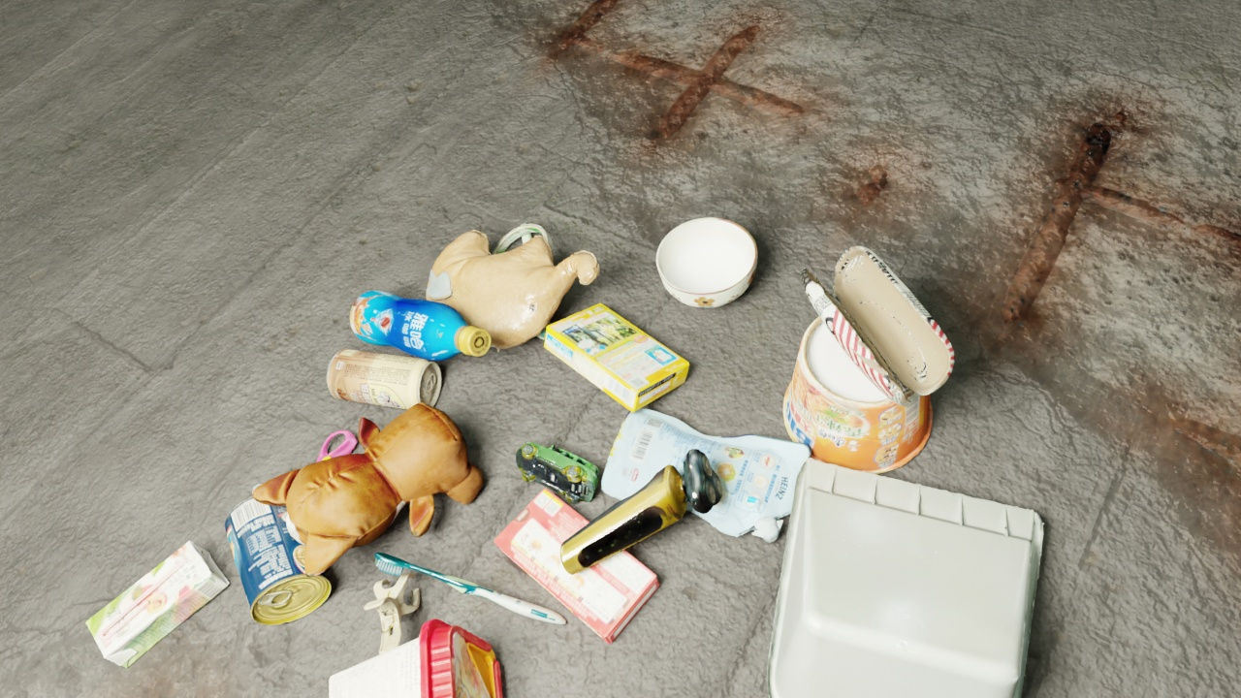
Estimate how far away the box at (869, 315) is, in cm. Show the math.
Edges: (836, 263), (938, 388)
Real span ≈ 14.7 cm
Apparent span = sqrt((938 - 836)^2 + (388 - 263)^2) = 161 px
Focal length ≈ 890 px
Depth = focal length * real span / apparent span = 890 * 14.7 / 161 = 81.3 cm
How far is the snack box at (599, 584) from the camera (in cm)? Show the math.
Edges: (518, 514), (636, 613)
Real span ≈ 14.9 cm
Apparent span = sqrt((636 - 518)^2 + (613 - 514)^2) = 154 px
Depth = focal length * real span / apparent span = 890 * 14.9 / 154 = 86.1 cm
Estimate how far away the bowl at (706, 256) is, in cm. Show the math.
Edges: (655, 262), (757, 262)
Real span ≈ 11.7 cm
Apparent span = 757 - 655 = 102 px
Depth = focal length * real span / apparent span = 890 * 11.7 / 102 = 102.1 cm
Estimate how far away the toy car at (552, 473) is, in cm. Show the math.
Edges: (517, 450), (597, 489)
Real span ≈ 9.1 cm
Apparent span = sqrt((597 - 517)^2 + (489 - 450)^2) = 89 px
Depth = focal length * real span / apparent span = 890 * 9.1 / 89 = 91.0 cm
